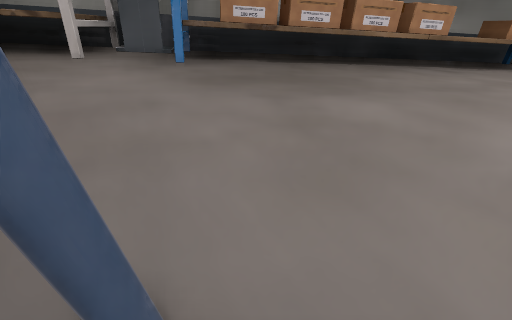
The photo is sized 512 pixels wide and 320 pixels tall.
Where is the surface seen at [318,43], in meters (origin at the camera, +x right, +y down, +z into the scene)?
(0.484, -0.902, 2.011)

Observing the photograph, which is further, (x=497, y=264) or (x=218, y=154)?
(x=218, y=154)

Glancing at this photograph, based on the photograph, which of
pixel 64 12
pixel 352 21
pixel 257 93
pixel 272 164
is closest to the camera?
pixel 272 164

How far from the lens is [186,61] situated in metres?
1.306

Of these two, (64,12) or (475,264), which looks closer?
(475,264)

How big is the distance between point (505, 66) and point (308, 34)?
159.5 cm

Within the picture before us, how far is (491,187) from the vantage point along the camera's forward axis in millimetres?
333

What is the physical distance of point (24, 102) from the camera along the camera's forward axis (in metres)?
0.089

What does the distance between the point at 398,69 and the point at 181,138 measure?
148.8cm

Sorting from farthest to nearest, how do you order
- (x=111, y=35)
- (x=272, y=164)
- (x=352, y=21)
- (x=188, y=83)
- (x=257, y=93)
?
1. (x=111, y=35)
2. (x=352, y=21)
3. (x=188, y=83)
4. (x=257, y=93)
5. (x=272, y=164)

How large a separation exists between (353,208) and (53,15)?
148.9 cm

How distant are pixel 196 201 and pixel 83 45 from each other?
2.010 meters

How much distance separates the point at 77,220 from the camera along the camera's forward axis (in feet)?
0.338

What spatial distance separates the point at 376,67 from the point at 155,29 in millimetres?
1317

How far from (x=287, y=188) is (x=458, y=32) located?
8.964 feet

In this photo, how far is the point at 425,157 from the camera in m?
0.406

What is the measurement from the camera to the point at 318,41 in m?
2.004

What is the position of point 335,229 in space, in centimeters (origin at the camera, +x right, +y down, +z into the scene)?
(7.5, 6.6, 24.6)

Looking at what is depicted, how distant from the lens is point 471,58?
2.300 metres

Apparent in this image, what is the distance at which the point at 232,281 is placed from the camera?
19.0cm

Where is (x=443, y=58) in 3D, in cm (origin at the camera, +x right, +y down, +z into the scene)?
(162.7, -88.1, 225.3)

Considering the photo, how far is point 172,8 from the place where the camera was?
1.143 m

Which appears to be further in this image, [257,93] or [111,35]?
[111,35]
